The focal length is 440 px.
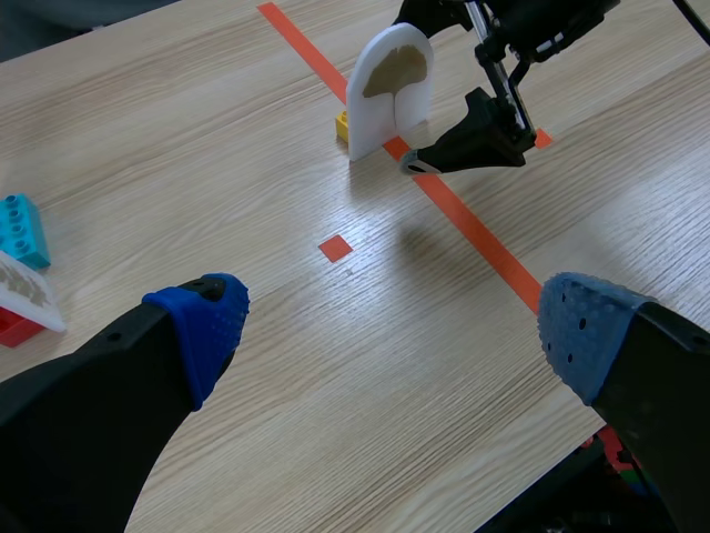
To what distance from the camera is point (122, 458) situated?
0.077m

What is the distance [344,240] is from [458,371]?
13.2 centimetres

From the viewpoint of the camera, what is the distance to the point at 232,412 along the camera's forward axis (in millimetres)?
287

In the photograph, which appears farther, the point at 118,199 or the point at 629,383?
the point at 118,199

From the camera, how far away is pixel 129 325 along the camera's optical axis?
83mm

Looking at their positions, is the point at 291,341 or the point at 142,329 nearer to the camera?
the point at 142,329

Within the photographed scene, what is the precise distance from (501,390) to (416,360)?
0.060 metres

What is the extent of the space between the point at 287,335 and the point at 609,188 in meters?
0.292

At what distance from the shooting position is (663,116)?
1.320ft

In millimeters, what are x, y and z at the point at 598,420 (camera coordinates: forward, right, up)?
(280, 155, -94)

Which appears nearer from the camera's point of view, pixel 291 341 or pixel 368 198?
pixel 291 341

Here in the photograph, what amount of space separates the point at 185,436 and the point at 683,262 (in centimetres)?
38.4

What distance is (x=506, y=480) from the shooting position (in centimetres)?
26.6

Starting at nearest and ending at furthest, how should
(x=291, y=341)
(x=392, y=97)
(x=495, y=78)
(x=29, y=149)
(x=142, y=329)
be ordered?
(x=142, y=329) → (x=495, y=78) → (x=291, y=341) → (x=392, y=97) → (x=29, y=149)

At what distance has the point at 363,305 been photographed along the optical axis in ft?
1.051

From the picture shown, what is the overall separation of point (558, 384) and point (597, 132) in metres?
0.243

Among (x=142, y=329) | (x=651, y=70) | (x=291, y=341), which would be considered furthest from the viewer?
(x=651, y=70)

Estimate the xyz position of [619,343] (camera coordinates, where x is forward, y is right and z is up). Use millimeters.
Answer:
(90, 54, -14)

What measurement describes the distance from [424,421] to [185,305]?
0.741 ft

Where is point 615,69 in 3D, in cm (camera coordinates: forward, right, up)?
(43.2, 25.7, 20.7)

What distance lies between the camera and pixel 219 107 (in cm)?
41.6

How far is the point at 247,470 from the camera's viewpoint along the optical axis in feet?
0.891

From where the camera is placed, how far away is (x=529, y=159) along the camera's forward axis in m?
0.382
